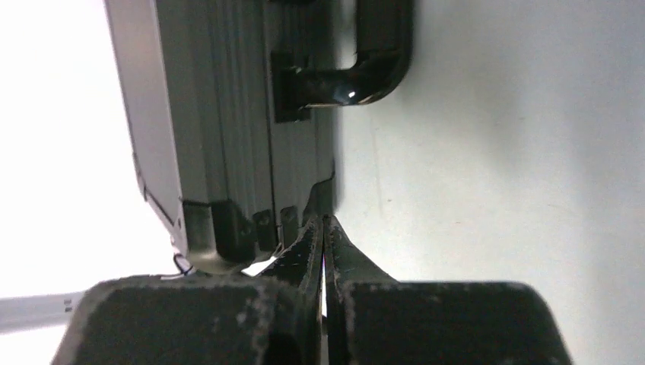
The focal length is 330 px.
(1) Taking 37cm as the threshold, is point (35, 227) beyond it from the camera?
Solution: Yes.
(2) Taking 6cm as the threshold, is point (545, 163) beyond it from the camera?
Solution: Yes.
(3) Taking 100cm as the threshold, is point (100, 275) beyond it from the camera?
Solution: No.
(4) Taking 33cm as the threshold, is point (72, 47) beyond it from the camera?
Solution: Yes.
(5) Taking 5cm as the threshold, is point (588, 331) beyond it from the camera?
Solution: Yes.
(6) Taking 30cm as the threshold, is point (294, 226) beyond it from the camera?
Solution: No.
